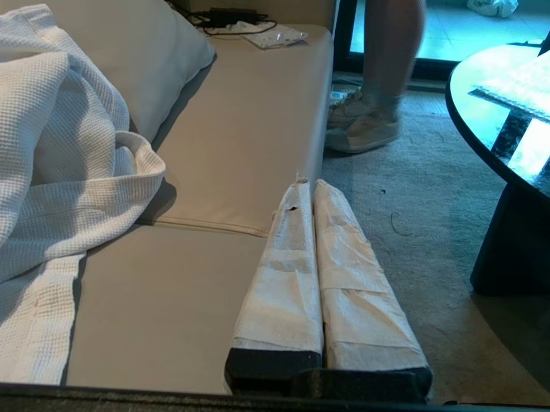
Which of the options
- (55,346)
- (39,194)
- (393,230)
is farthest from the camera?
(393,230)

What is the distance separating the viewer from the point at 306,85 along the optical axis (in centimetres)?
72.7

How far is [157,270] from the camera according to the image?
0.39m

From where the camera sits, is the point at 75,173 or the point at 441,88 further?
the point at 441,88

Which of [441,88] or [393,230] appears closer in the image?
[393,230]

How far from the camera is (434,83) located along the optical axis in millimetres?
1721

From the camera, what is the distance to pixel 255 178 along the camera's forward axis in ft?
1.69

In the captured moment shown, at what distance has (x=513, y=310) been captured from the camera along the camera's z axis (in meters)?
0.85

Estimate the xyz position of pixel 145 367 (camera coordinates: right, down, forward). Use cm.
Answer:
(-10.8, 13.5, 30.6)

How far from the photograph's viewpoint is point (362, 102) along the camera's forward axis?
52.61 inches

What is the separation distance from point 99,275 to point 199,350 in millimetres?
138

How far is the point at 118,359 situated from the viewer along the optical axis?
0.31 m

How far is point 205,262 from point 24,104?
232mm

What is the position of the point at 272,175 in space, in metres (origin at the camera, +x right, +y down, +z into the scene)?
(-0.003, -0.042, 0.521)

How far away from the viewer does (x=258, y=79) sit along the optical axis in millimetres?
729

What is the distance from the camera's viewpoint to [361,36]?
1833mm

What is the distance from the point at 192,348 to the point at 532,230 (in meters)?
0.69

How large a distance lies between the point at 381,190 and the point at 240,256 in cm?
85.1

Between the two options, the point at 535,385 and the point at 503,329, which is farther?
the point at 503,329

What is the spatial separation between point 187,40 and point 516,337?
0.91m

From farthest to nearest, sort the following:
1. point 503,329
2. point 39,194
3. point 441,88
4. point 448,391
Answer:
point 441,88
point 503,329
point 448,391
point 39,194

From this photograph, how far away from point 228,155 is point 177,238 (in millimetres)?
166

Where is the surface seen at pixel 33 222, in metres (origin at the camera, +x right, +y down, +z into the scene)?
(-0.255, 0.017, 0.390)
